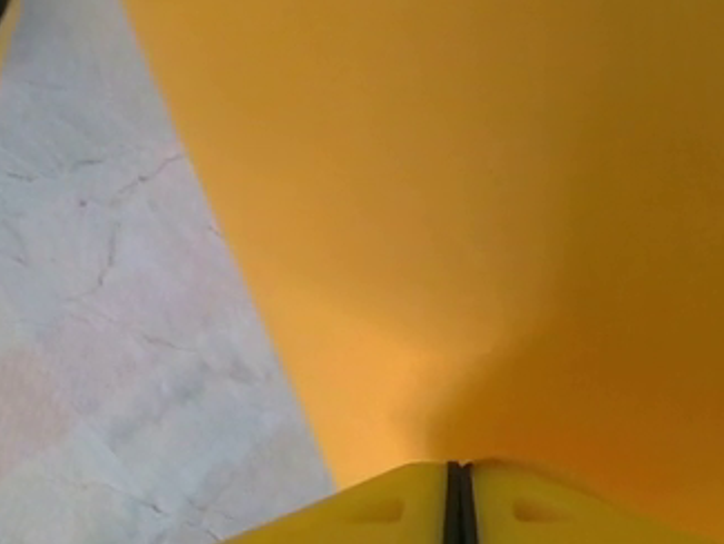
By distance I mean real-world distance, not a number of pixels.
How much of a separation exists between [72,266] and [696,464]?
0.407 feet

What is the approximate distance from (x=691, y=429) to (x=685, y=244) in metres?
0.02

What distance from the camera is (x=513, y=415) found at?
4.51 inches

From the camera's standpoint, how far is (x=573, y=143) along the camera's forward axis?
0.282 ft

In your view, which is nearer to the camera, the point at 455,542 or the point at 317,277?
the point at 455,542

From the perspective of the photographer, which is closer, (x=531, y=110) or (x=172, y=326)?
(x=531, y=110)

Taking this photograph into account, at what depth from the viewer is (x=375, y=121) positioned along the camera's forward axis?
4.02 inches

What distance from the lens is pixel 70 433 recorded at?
229mm

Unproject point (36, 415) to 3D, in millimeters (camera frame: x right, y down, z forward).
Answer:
(-83, 36, 238)

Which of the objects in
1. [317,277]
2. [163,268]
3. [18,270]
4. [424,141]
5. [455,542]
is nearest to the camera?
[455,542]

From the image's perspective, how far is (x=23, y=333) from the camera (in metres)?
0.21

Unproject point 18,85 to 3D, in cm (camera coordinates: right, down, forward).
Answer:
(-5.8, -3.2, 15.2)

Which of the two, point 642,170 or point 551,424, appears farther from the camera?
point 551,424

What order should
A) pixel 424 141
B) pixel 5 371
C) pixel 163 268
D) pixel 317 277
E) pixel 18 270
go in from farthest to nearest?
1. pixel 5 371
2. pixel 18 270
3. pixel 163 268
4. pixel 317 277
5. pixel 424 141

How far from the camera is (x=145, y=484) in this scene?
0.21 meters

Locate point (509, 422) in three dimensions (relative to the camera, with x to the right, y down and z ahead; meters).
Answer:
(0.019, 0.019, 0.116)

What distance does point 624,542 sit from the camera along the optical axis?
0.238 ft

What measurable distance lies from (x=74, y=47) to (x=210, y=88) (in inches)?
1.19

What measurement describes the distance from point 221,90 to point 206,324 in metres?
0.05

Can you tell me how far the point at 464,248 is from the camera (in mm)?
104

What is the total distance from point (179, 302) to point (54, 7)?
0.173 feet

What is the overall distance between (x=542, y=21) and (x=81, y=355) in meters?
0.15

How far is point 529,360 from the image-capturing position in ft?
0.35
